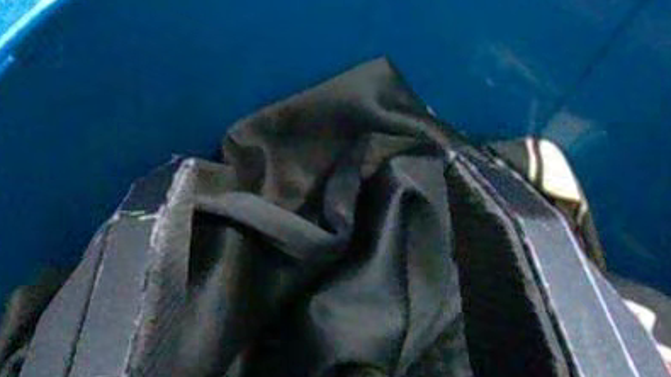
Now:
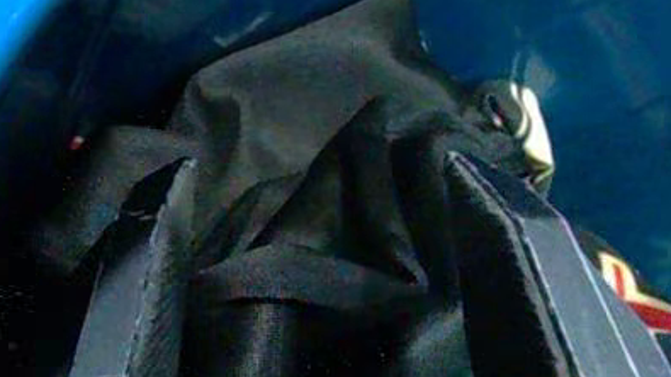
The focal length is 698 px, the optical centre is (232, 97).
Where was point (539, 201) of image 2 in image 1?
on the gripper
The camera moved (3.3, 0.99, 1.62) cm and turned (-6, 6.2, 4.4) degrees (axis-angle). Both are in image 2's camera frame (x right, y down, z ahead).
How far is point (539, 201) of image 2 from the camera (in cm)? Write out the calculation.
Match in image 1: it moves with the camera, so can't triangulate
Estimated depth ≈ 8.9 cm
